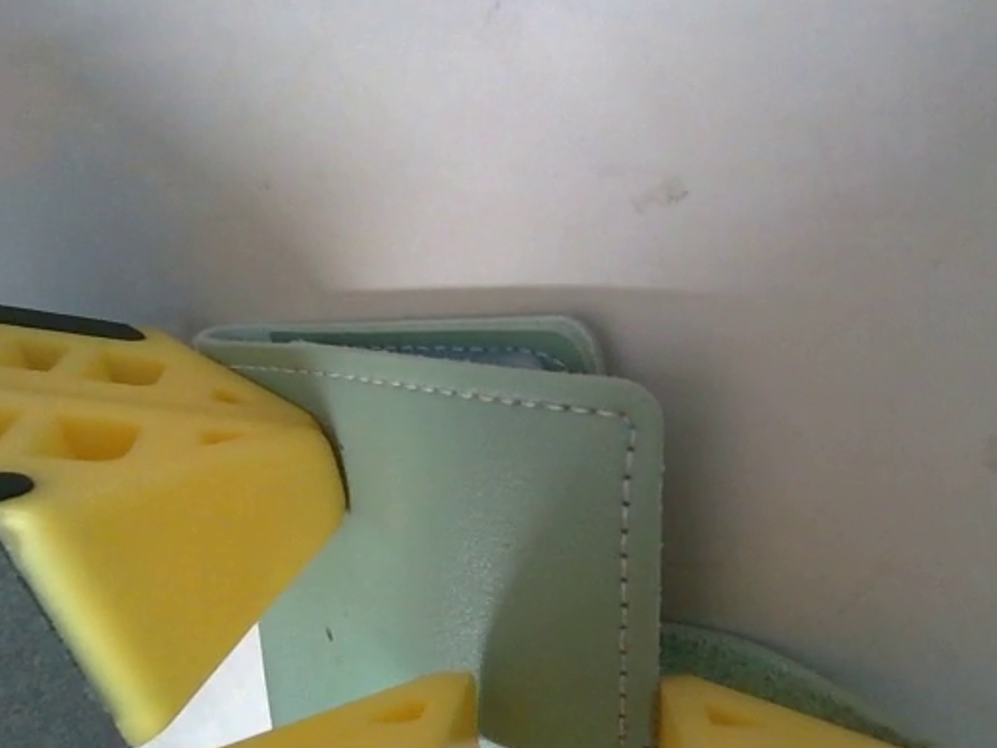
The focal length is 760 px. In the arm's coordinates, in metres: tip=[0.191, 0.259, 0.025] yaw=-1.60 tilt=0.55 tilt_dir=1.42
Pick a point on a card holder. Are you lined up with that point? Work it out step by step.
Card holder: pixel (519, 515)
Where the gripper would land: (564, 708)
Gap right in the image ≈ -0.007 m
Gap up in the image ≈ 0.024 m
Image right, in the arm's axes = (cos(yaw), sin(yaw)) = (cos(-1.60), sin(-1.60)) = (-0.029, -1.000)
Image up, in the arm's axes = (-sin(yaw), cos(yaw)) = (1.000, -0.029)
Move = gap right * image right + gap up * image up = -0.007 * (-0.029, -1.000) + 0.024 * (1.000, -0.029) = (0.024, 0.006) m
New position = tip + move = (0.191, 0.259) + (0.024, 0.006) = (0.215, 0.265) m
Distance to move = sqrt(0.024^2 + 0.006^2) = 0.025 m
Lined up (within 0.02 m)? 0.025 >= 0.02, so no
